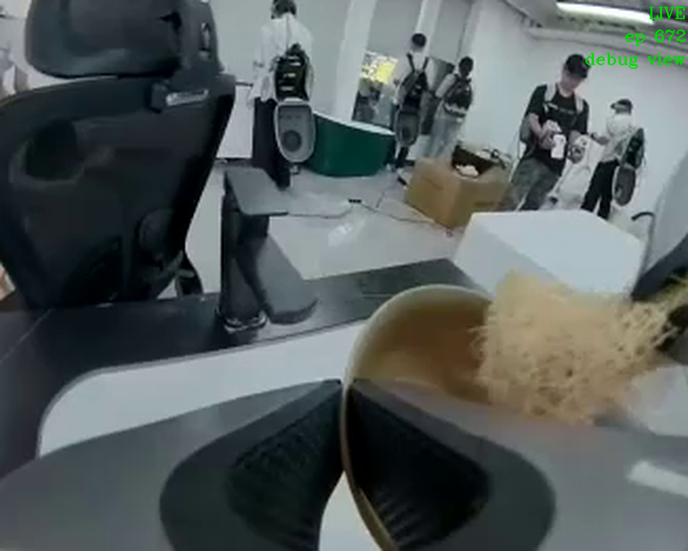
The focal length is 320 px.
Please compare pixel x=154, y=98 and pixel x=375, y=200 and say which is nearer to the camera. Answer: pixel x=154, y=98
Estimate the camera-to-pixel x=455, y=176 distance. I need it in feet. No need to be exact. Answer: 8 feet
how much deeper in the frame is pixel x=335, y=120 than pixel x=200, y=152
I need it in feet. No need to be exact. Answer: 8 feet
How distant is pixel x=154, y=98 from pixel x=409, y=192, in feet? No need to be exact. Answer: 9 feet
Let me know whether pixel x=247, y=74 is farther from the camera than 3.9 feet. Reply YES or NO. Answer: YES
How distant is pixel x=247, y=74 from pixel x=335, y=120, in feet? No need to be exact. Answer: 4 feet
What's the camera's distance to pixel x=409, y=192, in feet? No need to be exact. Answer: 10 feet
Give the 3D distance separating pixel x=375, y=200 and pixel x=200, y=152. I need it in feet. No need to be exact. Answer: 8 feet
